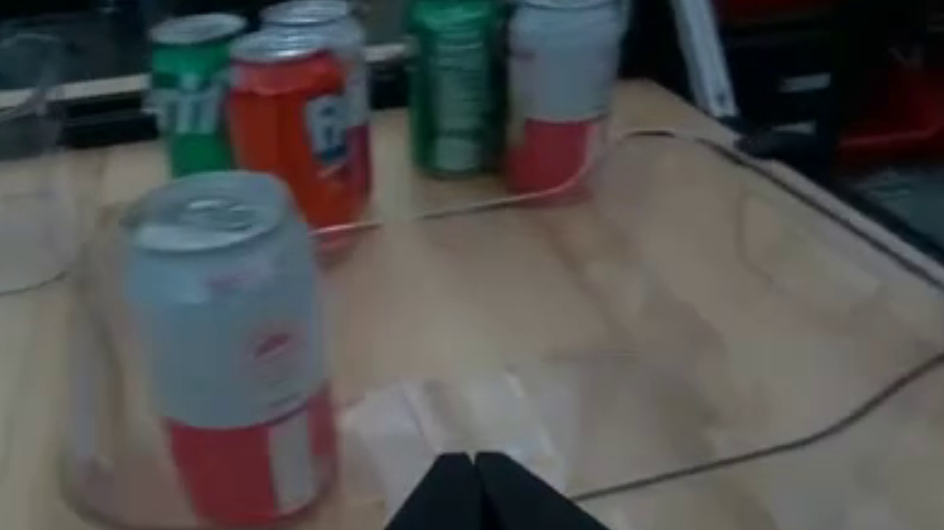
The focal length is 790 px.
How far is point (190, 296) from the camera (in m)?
0.237
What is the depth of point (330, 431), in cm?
29.6
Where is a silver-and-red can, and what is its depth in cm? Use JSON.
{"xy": [221, 277], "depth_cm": 23.7}
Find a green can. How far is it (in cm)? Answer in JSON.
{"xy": [458, 10], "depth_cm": 48.6}
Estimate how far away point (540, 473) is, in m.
0.325
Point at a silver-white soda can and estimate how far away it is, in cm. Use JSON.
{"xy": [318, 13], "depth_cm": 45.9}
